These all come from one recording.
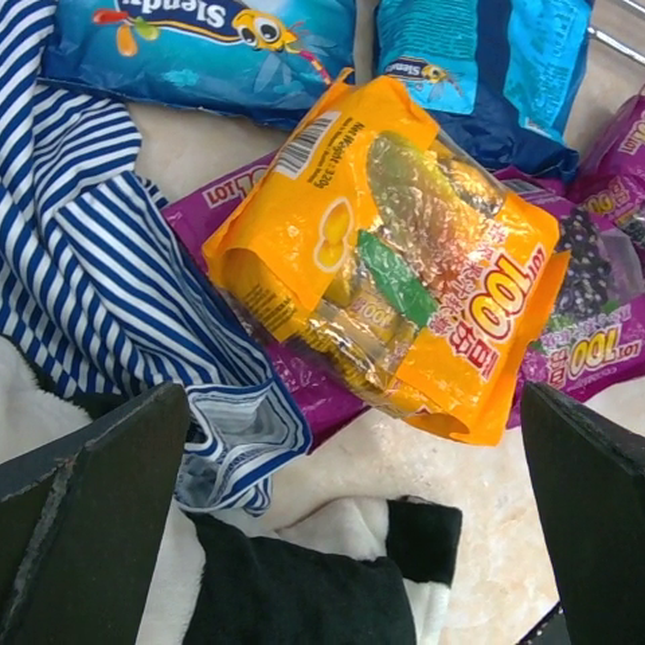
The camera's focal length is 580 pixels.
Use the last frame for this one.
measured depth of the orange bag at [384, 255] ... 28.5 cm
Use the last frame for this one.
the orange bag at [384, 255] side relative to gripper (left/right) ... right
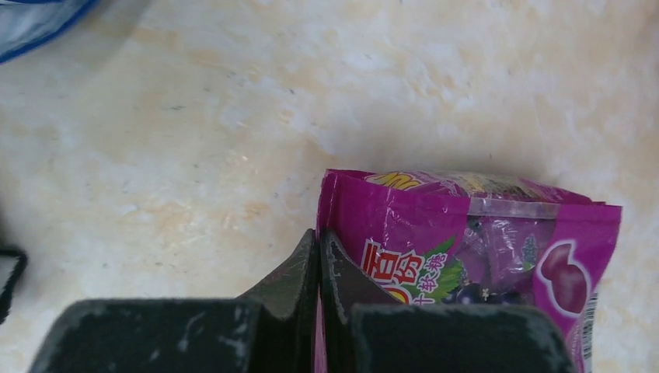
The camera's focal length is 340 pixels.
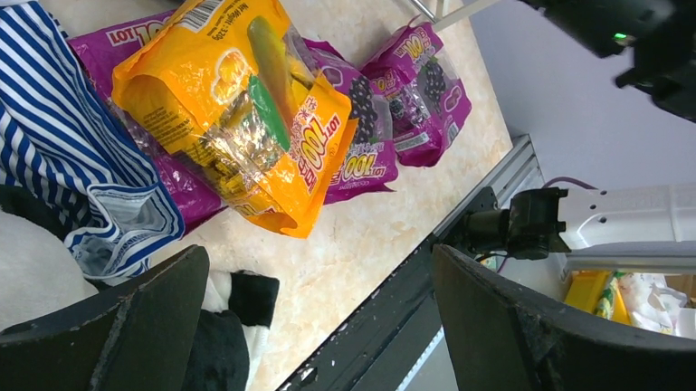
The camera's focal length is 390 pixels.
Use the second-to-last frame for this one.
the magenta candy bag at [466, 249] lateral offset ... right: 6.2 cm
